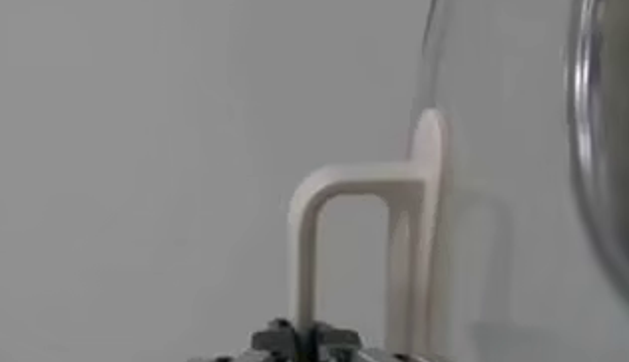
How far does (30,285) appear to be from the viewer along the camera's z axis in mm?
599

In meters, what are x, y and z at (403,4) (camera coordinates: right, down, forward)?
(0.070, -0.141, 0.531)

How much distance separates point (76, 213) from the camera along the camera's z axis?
58.3cm

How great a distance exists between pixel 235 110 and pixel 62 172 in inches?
6.64

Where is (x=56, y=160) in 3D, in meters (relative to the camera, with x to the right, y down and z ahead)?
(-0.232, -0.019, 0.571)

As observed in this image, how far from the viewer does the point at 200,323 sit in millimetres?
603

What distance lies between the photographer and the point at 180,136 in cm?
56.3

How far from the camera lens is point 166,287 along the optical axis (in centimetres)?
59.5

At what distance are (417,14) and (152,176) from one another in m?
0.263

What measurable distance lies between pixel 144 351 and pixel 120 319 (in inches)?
1.51

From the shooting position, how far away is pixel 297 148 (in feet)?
1.840

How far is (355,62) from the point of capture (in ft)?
1.780

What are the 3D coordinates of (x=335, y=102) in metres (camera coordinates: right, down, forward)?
(0.016, -0.066, 0.551)

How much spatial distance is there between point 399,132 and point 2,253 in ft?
1.247

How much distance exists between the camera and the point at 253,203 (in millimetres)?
573

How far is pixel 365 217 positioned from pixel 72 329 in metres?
0.297

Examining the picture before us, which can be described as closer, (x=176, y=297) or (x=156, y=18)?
(x=156, y=18)

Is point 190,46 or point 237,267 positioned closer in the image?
point 190,46

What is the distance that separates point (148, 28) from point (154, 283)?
22.9cm

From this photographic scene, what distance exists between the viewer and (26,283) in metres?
0.598
